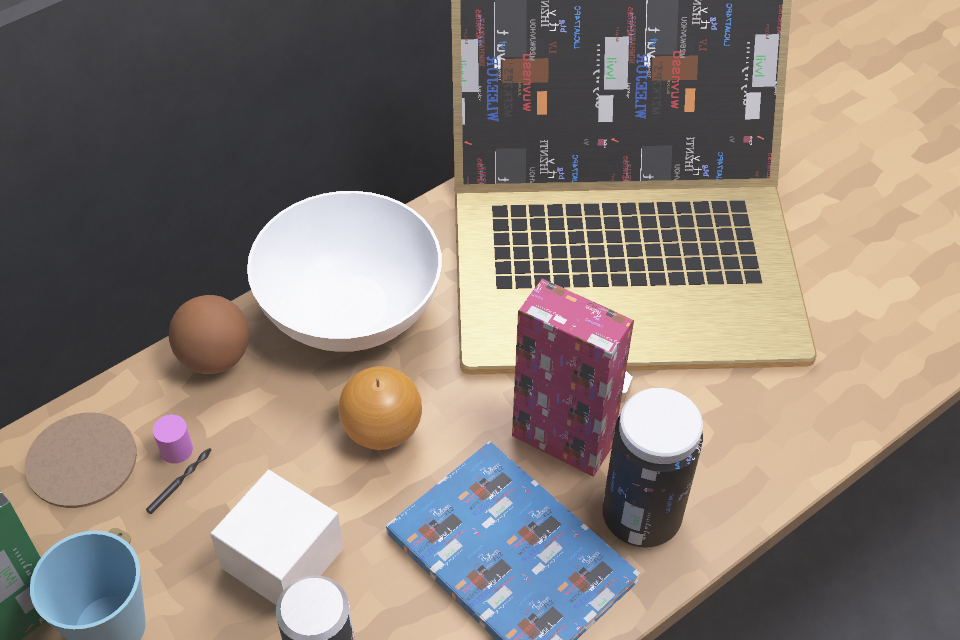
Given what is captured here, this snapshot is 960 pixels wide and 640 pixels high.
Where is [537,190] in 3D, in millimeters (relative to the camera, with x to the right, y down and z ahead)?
(60, -135, 1363)

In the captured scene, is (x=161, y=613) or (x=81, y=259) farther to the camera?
(x=81, y=259)

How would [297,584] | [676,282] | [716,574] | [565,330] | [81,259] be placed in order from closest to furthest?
[297,584] → [565,330] → [716,574] → [676,282] → [81,259]

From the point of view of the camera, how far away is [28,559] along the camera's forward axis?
1.009 metres

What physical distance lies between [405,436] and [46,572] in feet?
1.042

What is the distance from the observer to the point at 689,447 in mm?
1010

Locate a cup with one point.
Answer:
[90,588]

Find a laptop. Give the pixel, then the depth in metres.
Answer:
(626, 176), 1.360 metres

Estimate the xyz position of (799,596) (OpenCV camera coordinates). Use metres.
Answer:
(0.431, 0.373, 1.758)

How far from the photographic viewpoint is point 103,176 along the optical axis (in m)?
1.369

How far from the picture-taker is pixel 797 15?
156.0 cm

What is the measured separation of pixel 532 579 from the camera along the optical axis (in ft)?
3.567

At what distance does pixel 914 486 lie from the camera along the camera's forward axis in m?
1.864

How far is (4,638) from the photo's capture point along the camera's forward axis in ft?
3.436

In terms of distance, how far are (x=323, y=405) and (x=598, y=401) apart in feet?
0.914

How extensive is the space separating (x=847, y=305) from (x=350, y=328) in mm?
489

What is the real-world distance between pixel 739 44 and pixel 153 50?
587 millimetres

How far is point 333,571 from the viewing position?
110.7 cm

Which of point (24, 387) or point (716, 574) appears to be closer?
point (716, 574)
